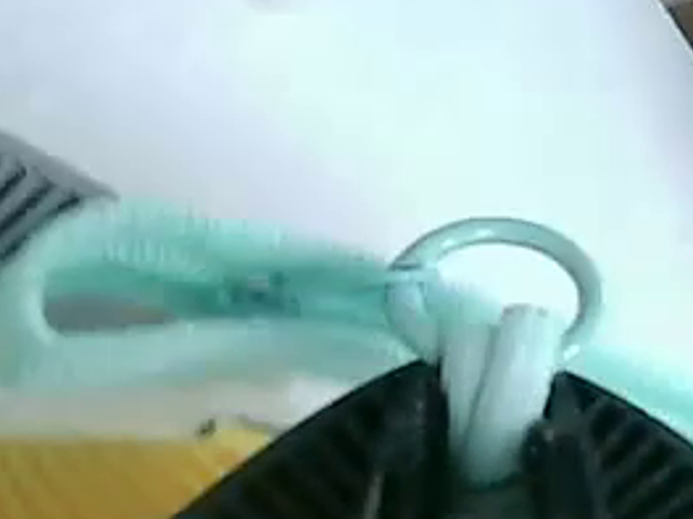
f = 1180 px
<question>What's the depth to point (138, 125) (inches)? Roughly is fine. Use a full sentence.</question>
<answer>In camera coordinates, point (138, 125) has a depth of 17 in.</answer>
<question>From this vantage point, how far off is point (330, 188) (inches)? Roughly is fine. Use a full sentence.</question>
<answer>The image puts point (330, 188) at a depth of 17 in.</answer>
<question>As seen in the photo, which lies farther from the camera: point (536, 356) or point (488, 59)? Use a full sentence.</question>
<answer>Between point (536, 356) and point (488, 59), the greater distance from the camera belongs to point (488, 59).</answer>
<question>If I'm looking through this camera, how far away is point (193, 154) (inches)? Roughly is fine. Use a full sentence.</question>
<answer>By my estimate, point (193, 154) is 17 in from the camera.</answer>
<question>what depth is point (631, 259) at
Answer in inches. Roughly is fine. Use a full sentence.</question>
<answer>Relative to the camera, point (631, 259) sits at a depth of 19 in.</answer>
<question>Checking: how far is point (470, 96) from my camera right now (inches)? Roughly is fine. Use a full sentence.</question>
<answer>The distance from the camera to point (470, 96) comes out to 19 in.</answer>
